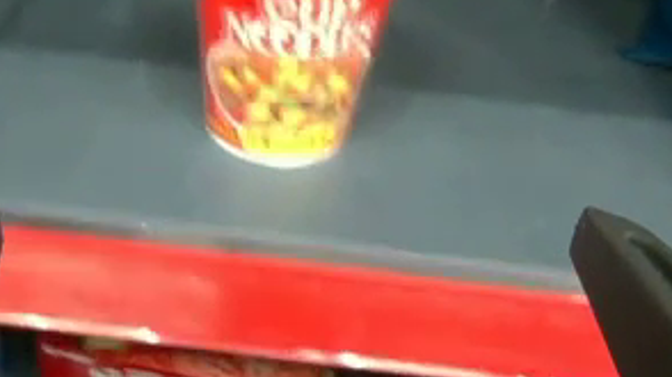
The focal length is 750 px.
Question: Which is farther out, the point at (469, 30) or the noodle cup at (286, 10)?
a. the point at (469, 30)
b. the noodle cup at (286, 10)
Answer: a.

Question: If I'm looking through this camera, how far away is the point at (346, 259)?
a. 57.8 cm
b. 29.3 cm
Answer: b.

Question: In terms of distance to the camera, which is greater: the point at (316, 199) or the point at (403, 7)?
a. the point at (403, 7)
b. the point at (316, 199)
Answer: a.

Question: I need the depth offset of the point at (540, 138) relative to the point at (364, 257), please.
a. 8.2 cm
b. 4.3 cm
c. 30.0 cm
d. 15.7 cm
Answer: a.

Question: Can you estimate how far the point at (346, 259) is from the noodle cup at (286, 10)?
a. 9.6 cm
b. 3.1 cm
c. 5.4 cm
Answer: a.

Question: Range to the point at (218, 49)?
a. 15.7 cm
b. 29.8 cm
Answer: b.

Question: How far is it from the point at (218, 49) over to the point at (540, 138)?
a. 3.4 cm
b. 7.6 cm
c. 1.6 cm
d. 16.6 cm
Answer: d.

